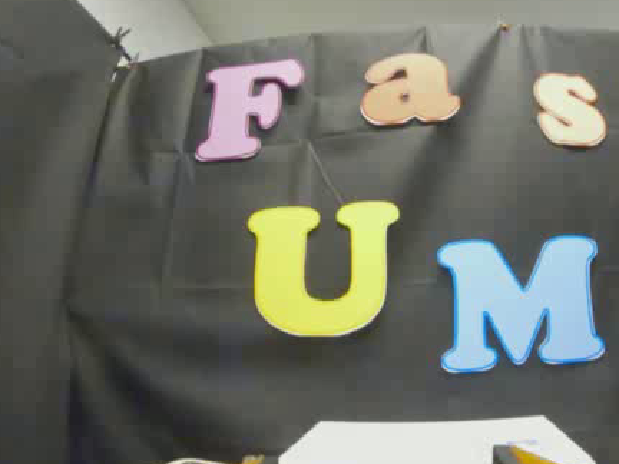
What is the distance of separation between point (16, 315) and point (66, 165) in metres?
0.486

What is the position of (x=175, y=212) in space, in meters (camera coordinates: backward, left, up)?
(-1.159, 0.350, 0.058)

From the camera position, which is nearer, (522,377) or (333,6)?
(522,377)

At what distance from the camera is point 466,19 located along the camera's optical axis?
2465mm

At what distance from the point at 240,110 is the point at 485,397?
1.042 metres

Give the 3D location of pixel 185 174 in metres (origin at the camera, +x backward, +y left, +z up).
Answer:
(-1.204, 0.338, 0.178)

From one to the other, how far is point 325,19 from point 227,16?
67.4 centimetres

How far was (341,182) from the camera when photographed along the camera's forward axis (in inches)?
42.86

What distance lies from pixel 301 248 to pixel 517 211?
501 mm

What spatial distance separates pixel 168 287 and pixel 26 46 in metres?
0.847

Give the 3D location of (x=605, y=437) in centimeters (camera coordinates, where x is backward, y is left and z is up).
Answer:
(-71.9, -60.3, -49.1)

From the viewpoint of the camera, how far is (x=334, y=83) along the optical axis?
4.007 feet

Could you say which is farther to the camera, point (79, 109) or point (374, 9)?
point (374, 9)

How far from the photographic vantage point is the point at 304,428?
90.6 cm

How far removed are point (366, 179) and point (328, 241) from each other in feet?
0.632

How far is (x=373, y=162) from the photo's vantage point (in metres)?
1.089

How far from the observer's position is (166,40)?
2.468 meters

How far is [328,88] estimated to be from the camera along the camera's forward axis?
1.219 metres

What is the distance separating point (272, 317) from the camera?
986 millimetres

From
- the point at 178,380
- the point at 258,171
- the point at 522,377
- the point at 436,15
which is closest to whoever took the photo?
the point at 522,377

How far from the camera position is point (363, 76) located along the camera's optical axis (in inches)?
47.51

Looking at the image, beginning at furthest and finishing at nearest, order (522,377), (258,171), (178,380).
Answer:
(258,171)
(178,380)
(522,377)
